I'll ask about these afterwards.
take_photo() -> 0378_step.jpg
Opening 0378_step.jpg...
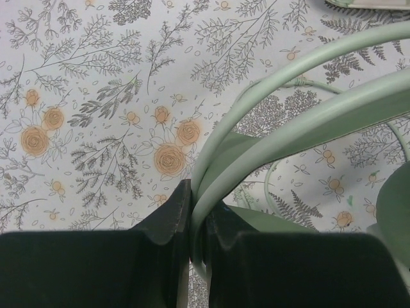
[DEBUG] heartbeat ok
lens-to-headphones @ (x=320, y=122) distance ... 75 millimeters.
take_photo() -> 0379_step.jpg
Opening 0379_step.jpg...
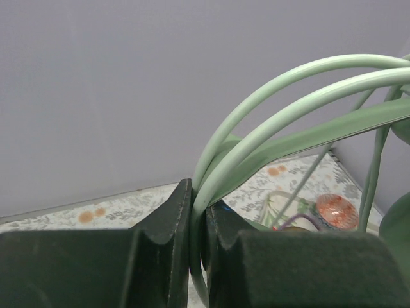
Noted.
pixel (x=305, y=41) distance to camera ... 601 millimeters.
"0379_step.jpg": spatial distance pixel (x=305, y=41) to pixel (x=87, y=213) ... 739 millimeters.
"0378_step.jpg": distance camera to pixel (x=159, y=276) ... 54 millimeters.
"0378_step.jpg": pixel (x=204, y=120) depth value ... 302 millimeters.
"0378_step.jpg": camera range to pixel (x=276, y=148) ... 83 millimeters.
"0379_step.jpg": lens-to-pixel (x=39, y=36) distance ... 433 millimeters.
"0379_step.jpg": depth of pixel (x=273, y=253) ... 32 millimeters.
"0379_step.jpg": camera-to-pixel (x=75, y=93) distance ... 525 millimeters.
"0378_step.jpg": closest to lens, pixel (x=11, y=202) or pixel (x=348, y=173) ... Pixel (x=348, y=173).
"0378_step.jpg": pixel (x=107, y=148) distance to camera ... 319 millimeters.
